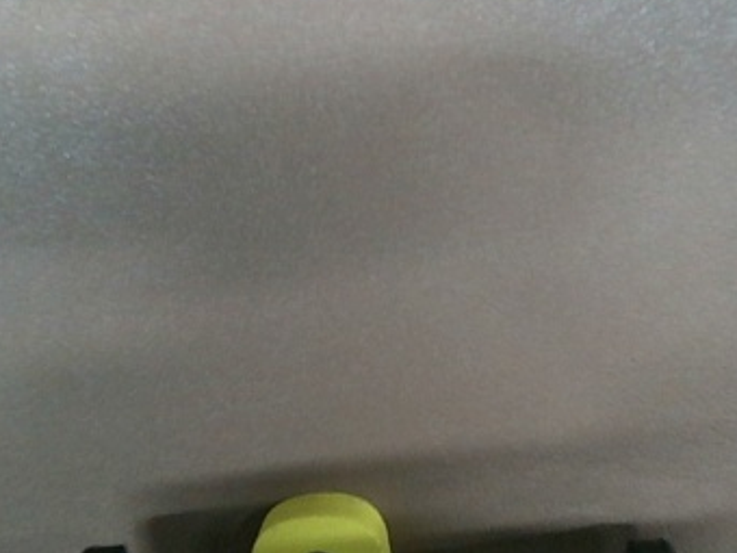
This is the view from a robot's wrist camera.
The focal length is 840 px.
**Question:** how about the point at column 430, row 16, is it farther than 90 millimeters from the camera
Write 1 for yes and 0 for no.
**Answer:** 1

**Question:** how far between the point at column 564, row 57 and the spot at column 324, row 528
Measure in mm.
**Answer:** 86

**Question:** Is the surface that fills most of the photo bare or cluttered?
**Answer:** The surface is mostly bare.

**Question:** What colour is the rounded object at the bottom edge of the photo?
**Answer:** Yellow

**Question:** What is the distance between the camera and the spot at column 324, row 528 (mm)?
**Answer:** 143

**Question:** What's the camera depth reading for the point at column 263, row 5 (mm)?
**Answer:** 130

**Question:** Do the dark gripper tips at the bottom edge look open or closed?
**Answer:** Open, set wide apart

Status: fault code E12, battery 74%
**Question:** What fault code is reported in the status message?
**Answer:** The fault code is E12.

